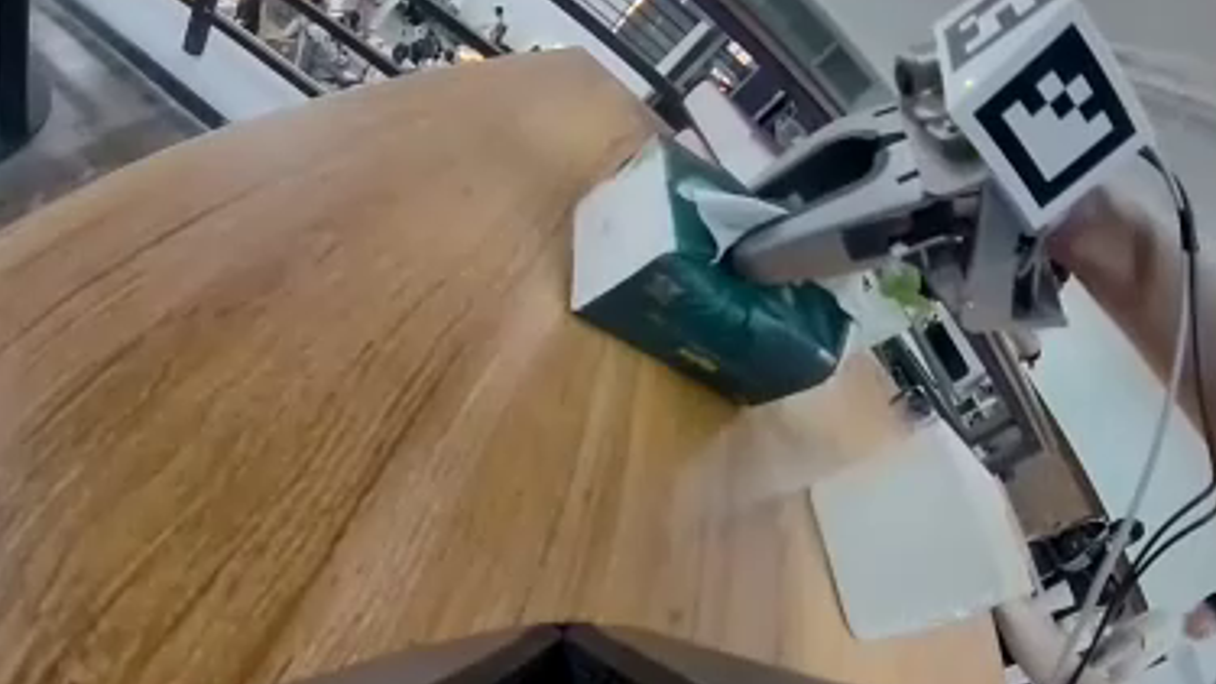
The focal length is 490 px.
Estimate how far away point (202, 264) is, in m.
0.14
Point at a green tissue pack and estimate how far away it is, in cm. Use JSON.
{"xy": [653, 228], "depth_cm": 22.2}
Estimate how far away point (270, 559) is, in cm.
11.1
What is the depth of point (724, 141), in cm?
47.4
